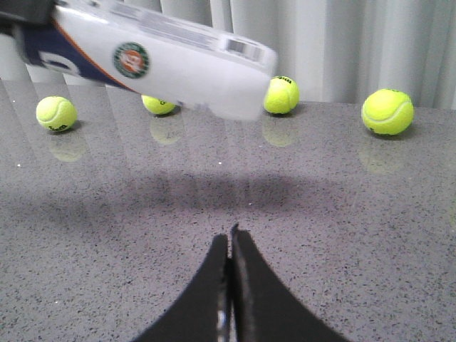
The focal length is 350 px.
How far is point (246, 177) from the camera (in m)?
0.46
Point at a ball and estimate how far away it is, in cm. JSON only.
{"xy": [388, 107], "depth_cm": 48.4}
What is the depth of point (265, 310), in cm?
7.1
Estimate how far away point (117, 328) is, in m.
0.29
